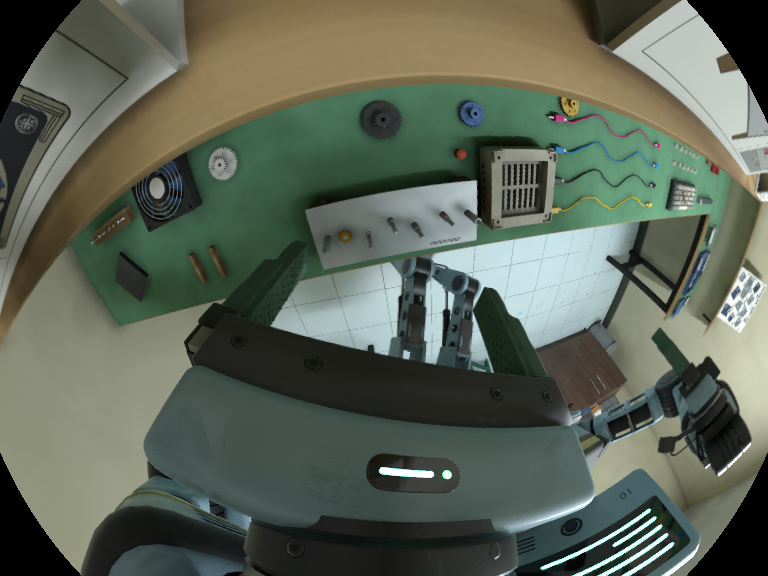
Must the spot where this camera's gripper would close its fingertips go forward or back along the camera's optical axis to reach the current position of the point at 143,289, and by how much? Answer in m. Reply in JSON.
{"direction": "forward", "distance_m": 0.216}

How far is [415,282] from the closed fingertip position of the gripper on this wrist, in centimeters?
67.9

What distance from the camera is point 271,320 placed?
105mm

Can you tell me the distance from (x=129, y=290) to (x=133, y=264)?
0.266 ft

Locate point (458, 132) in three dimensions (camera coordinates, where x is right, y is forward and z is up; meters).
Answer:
(0.112, 0.316, 0.233)

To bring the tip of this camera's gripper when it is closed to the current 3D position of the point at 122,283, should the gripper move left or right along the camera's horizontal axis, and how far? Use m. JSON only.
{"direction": "left", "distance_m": 0.597}

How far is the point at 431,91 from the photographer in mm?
276

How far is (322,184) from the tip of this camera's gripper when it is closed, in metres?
0.258

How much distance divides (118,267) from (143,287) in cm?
8.3

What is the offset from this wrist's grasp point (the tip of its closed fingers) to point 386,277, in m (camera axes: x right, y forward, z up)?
(0.007, 1.263, 0.053)

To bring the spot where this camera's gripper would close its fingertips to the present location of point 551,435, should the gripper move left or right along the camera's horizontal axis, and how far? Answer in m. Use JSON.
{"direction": "right", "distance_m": 0.039}

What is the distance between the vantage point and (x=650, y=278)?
139.1cm

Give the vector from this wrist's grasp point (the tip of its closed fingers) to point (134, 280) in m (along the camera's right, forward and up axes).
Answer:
(-0.544, 0.199, 0.010)

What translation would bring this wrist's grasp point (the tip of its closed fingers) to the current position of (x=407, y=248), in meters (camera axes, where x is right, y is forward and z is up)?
(0.029, 0.229, 0.054)

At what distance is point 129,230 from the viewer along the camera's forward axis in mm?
303

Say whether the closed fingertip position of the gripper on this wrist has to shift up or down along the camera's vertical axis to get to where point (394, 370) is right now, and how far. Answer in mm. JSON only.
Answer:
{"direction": "down", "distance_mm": 27}

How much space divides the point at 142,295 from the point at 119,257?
0.103 m

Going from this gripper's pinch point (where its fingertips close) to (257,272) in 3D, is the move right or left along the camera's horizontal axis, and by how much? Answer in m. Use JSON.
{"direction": "left", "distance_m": 0.065}

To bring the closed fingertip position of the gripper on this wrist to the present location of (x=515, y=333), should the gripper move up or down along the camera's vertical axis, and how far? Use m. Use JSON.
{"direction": "down", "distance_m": 0.029}

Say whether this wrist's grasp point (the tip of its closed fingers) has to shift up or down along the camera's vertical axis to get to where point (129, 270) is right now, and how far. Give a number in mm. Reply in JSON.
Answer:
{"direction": "up", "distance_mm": 31}
